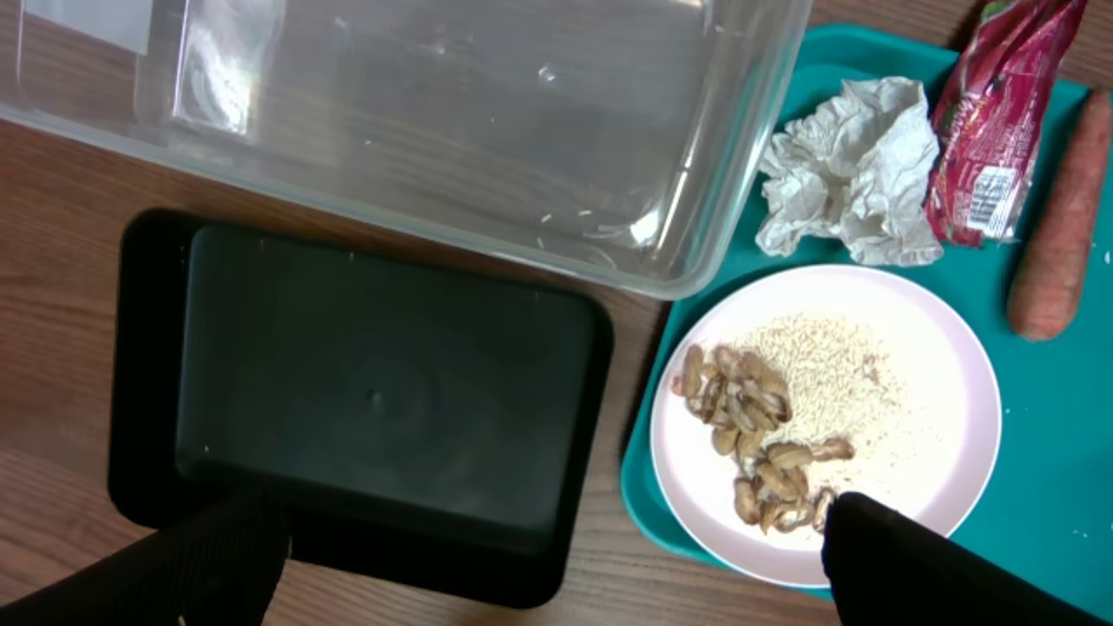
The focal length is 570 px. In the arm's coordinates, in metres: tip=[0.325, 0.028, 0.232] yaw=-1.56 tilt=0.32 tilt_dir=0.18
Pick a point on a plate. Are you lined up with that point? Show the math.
Plate: pixel (859, 294)
Where the gripper would land: (579, 317)
Error right in the image ≈ 0.150 m
Error up in the image ≈ 0.018 m
Image right, in the arm's axes = (cos(yaw), sin(yaw)) = (cos(-1.56), sin(-1.56)) = (0.011, -1.000)
Image up, in the arm's axes = (-sin(yaw), cos(yaw)) = (1.000, 0.011)
Move = error right × image right + error up × image up = 0.150 × (0.011, -1.000) + 0.018 × (1.000, 0.011) = (0.020, -0.150) m
Target = tip + move = (0.325, 0.028) + (0.020, -0.150) = (0.345, -0.122) m
Length of the move = √(0.020² + (-0.150)²) = 0.151 m
Lined up (within 0.02 m)? 0.151 ≥ 0.02, so no
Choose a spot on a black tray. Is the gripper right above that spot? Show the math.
Black tray: pixel (280, 400)
Where the gripper would land: (579, 317)
Error right in the image ≈ -0.186 m
Error up in the image ≈ -0.057 m
Image right, in the arm's axes = (cos(yaw), sin(yaw)) = (cos(-1.56), sin(-1.56)) = (0.011, -1.000)
Image up, in the arm's axes = (-sin(yaw), cos(yaw)) = (1.000, 0.011)
Move = error right × image right + error up × image up = -0.186 × (0.011, -1.000) + (-0.057) × (1.000, 0.011) = (-0.059, 0.185) m
Target = tip + move = (0.325, 0.028) + (-0.059, 0.185) = (0.266, 0.213) m
Length of the move = √((-0.059)² + 0.185²) = 0.194 m
Lined up (within 0.02 m)? 0.194 ≥ 0.02, so no
